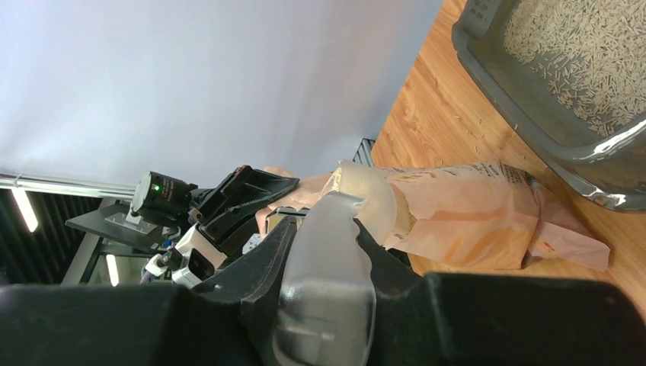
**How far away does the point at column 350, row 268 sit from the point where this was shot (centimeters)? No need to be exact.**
Roughly 9 cm.

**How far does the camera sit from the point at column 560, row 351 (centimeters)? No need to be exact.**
Roughly 3 cm.

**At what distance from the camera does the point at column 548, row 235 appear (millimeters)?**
Roughly 326 mm.

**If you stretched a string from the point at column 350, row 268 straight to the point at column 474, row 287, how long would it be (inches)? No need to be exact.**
Roughly 2 in.

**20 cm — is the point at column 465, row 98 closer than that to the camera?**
No.

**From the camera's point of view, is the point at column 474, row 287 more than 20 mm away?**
Yes.

